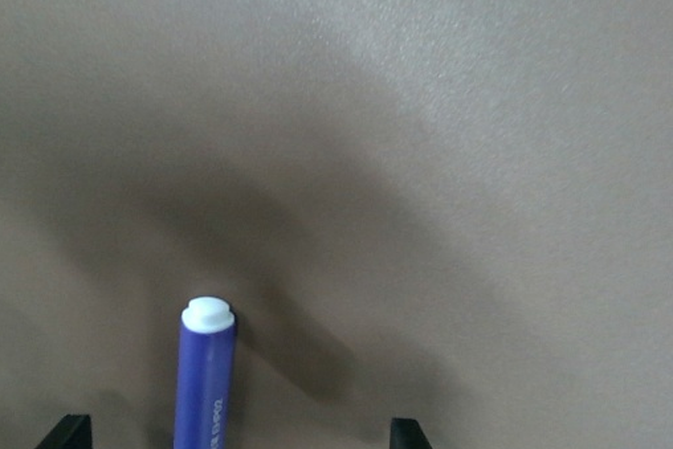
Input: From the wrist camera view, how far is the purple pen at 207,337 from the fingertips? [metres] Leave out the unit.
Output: 0.042
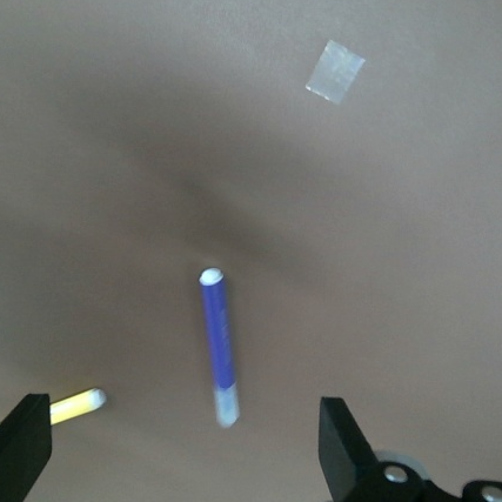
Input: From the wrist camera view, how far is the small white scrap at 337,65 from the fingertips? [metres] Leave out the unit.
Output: 0.209
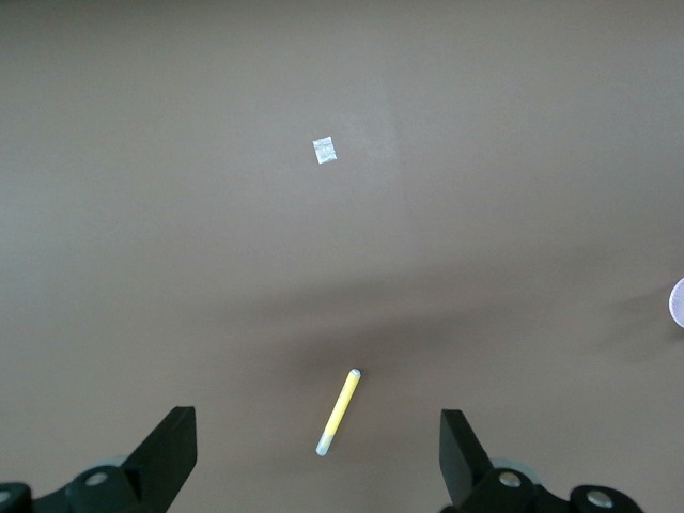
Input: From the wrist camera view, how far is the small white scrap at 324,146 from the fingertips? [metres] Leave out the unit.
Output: 0.417
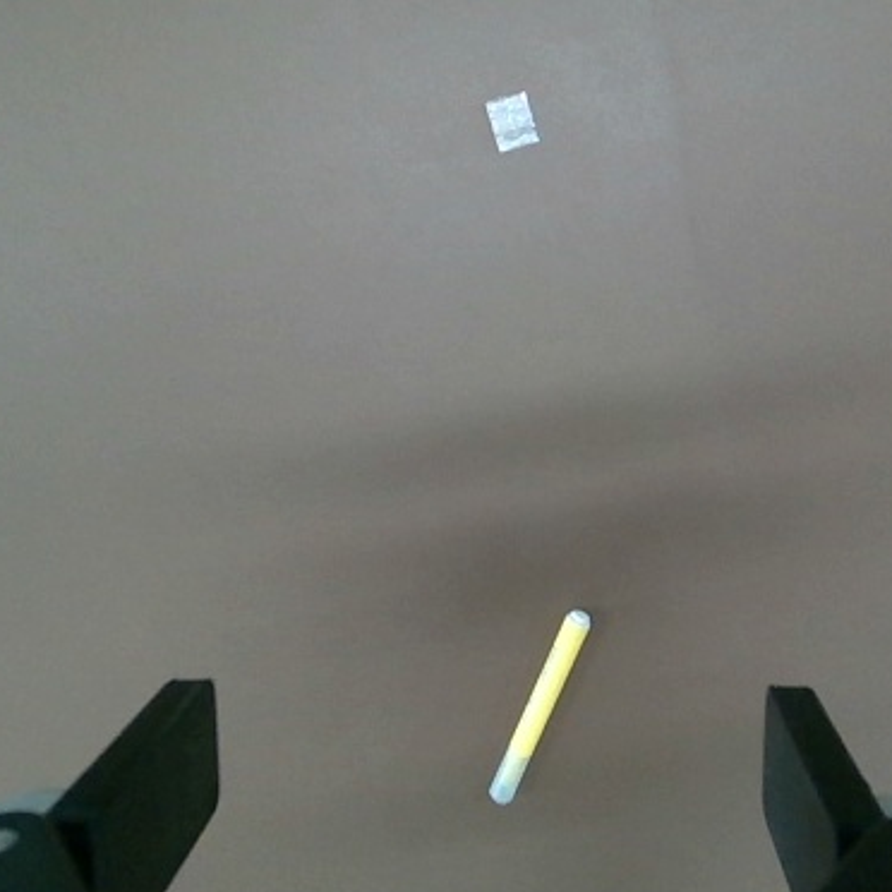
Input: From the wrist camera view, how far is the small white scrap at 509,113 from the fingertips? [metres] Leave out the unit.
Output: 0.417
